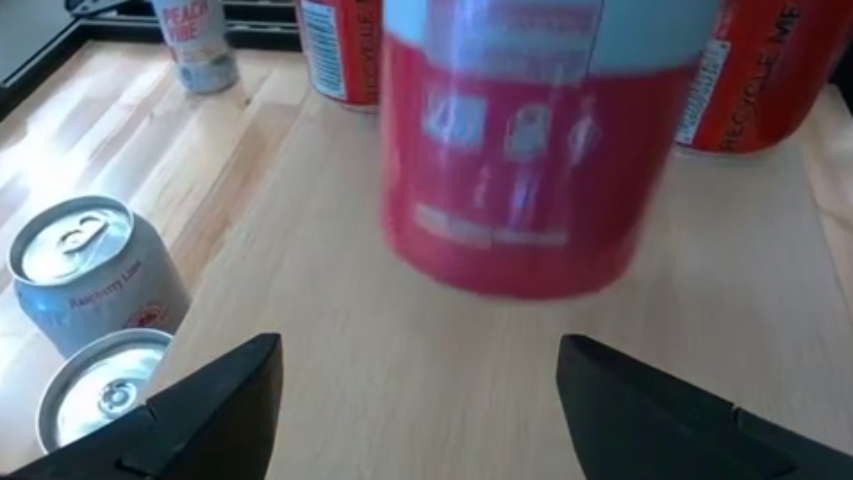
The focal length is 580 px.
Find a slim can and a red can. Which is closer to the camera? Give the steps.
Slim can: at (99, 388), depth ≈ 19.9 cm
Red can: at (546, 25), depth ≈ 9.2 cm
Compare the depths: 9.2 < 19.9
Answer: red can
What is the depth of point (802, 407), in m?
0.150
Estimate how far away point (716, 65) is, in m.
0.181
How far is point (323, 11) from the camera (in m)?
0.214
